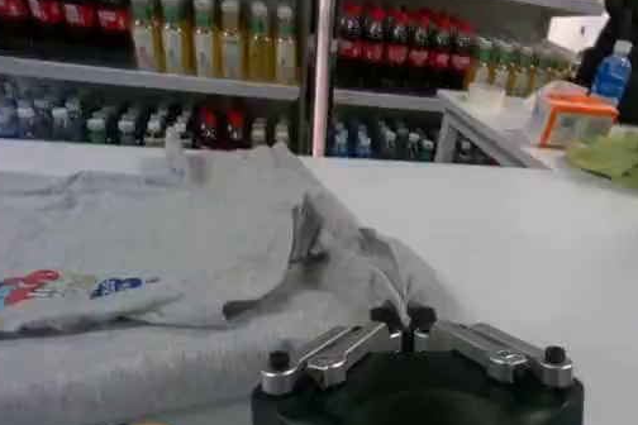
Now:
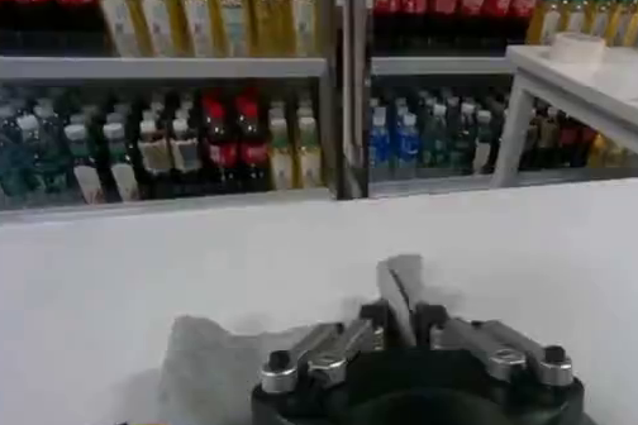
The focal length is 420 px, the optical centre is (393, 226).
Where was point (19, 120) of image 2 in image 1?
[53, 111]
